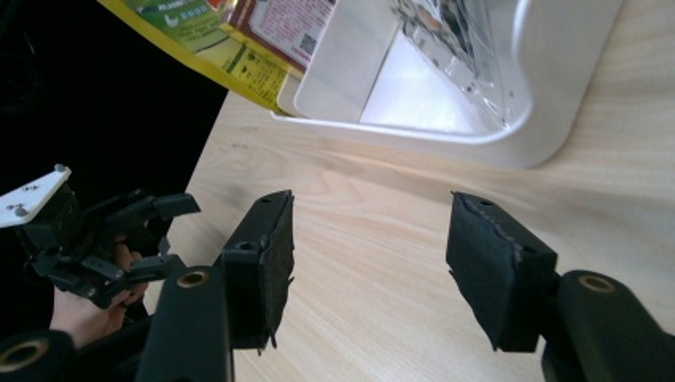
What's farther from the viewpoint: the point at (382,29) or the point at (201,261)?
The point at (201,261) is the more distant one.
Which is farther away in this picture, the point at (457,159) or the point at (575,97)?
It's the point at (457,159).
Which has the larger depth value, the point at (117,21) or the point at (258,343)?
The point at (117,21) is deeper.
the depth at the point at (250,80), in mm?
Its depth is about 253 mm.
Distance between the point at (382,29) and the point at (250,80) please
Answer in mm.
That's roughly 115 mm.
